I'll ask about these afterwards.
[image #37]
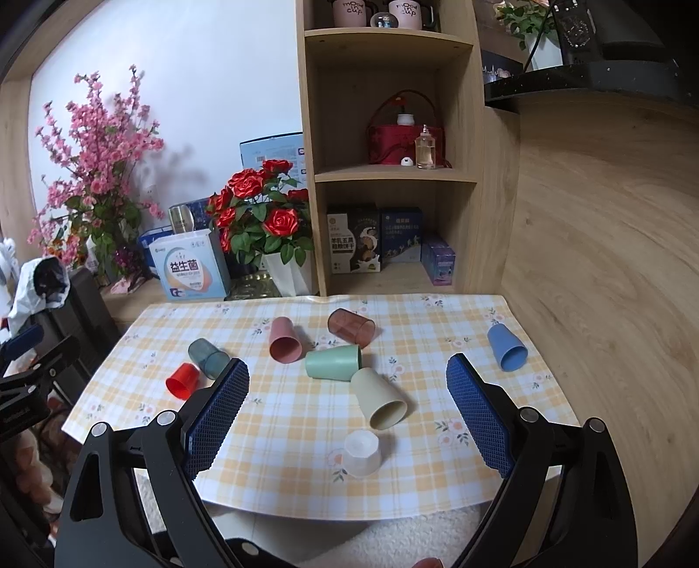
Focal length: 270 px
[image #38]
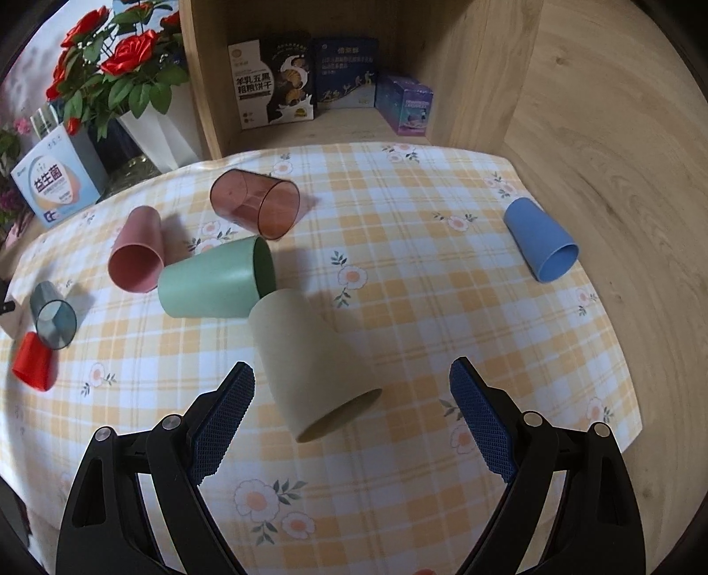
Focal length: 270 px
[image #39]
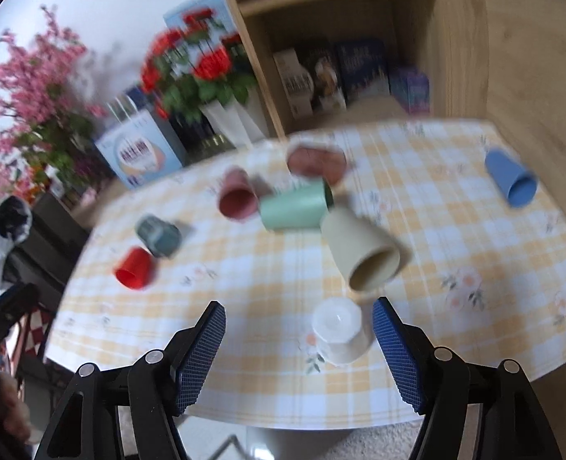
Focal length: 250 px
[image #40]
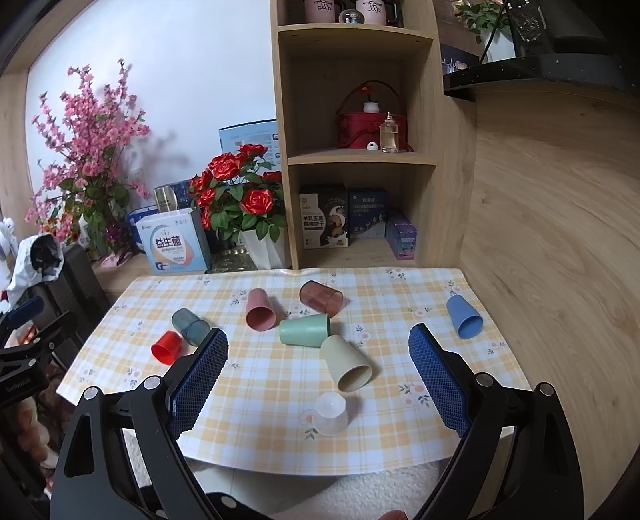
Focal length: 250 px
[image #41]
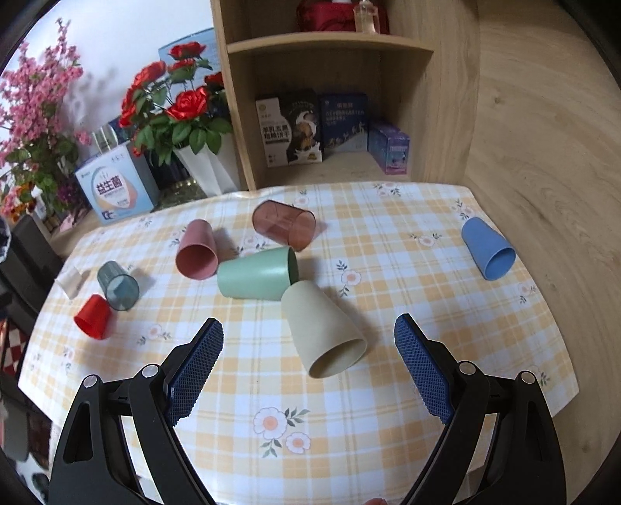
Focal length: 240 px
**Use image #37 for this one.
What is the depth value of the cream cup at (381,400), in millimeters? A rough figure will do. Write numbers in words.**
Four hundred five millimetres

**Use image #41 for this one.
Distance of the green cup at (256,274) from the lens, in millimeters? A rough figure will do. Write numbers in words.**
Three hundred two millimetres

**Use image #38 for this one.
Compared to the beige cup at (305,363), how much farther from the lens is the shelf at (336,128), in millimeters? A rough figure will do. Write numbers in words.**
Three hundred fifty millimetres

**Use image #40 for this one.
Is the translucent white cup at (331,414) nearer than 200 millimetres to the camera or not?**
Nope

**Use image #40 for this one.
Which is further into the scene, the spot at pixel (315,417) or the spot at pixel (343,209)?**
The spot at pixel (343,209)

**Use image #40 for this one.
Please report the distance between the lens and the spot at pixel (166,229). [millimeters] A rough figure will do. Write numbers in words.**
Seven hundred ninety-five millimetres

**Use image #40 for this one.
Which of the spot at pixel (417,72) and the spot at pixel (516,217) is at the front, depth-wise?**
The spot at pixel (516,217)

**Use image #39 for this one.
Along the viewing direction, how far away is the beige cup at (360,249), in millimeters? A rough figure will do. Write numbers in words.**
Two hundred sixty-eight millimetres

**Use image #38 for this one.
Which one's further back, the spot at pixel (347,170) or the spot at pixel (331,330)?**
The spot at pixel (347,170)

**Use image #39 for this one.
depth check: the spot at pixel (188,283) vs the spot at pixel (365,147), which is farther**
The spot at pixel (365,147)

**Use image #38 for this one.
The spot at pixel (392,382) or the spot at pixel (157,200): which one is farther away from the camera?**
The spot at pixel (157,200)

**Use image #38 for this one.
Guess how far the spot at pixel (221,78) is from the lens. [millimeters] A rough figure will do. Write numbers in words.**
Three hundred thirty-three millimetres

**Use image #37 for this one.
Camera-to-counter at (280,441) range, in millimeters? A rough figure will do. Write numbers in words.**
Four hundred nine millimetres

